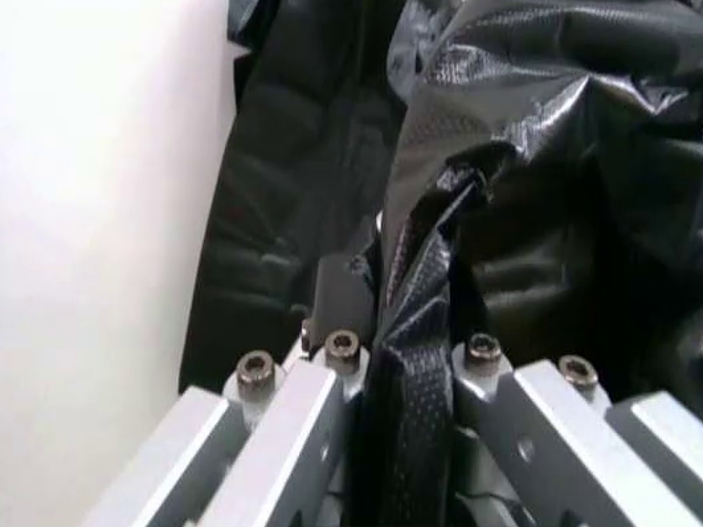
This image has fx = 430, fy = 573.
(1) depth of the spot at (391, 24)
Roughly is fine.
Solution: 35 centimetres
(2) What's nearer the camera in this picture, the spot at (428, 93) or the spot at (332, 446)?
Solution: The spot at (332, 446)
(3) Depth of the spot at (155, 240) from the viewer? Roughly is fine.
Solution: 39 centimetres
